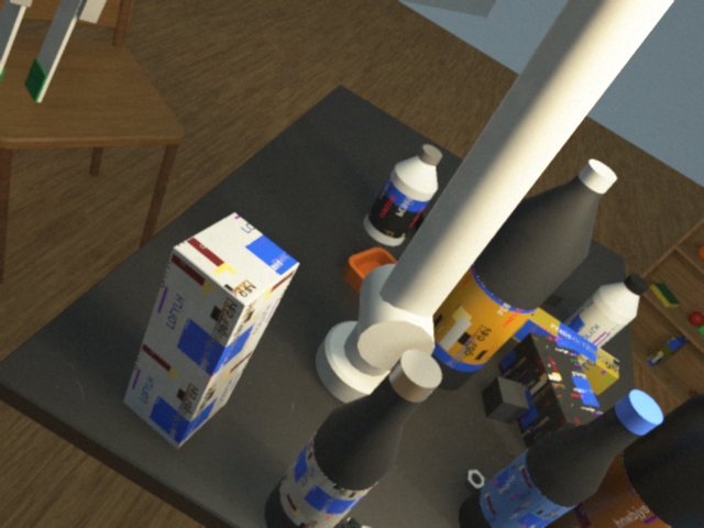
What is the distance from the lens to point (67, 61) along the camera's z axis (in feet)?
4.848

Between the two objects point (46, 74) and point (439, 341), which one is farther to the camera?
point (439, 341)

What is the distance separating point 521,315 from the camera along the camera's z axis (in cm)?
62.7

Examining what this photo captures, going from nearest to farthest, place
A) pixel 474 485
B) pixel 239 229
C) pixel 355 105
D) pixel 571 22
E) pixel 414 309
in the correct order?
pixel 571 22, pixel 239 229, pixel 414 309, pixel 474 485, pixel 355 105

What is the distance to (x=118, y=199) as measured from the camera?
187.3 cm

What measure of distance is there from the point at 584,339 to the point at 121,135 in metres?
1.089

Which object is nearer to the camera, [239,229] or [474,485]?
[239,229]

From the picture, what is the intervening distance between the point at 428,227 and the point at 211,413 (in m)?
0.262

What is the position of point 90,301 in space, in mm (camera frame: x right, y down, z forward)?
(-261, 38, 589)

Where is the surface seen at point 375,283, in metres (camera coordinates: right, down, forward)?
(0.024, 0.020, 0.603)

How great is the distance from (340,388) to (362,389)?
0.024 m

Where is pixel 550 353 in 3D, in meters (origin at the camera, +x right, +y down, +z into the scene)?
(0.245, 0.111, 0.729)

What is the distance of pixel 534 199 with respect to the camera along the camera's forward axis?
588mm

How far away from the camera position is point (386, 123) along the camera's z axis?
1.155m

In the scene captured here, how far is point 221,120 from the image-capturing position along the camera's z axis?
96.04 inches

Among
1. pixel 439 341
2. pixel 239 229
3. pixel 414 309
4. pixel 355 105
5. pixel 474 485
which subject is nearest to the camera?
pixel 239 229

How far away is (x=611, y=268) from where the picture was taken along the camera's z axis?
44.42 inches

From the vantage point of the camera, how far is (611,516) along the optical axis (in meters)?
0.520

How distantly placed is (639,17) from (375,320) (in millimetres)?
325

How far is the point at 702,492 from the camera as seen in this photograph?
462 millimetres

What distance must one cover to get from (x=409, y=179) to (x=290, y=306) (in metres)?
0.247

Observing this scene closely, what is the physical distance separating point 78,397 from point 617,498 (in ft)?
1.574
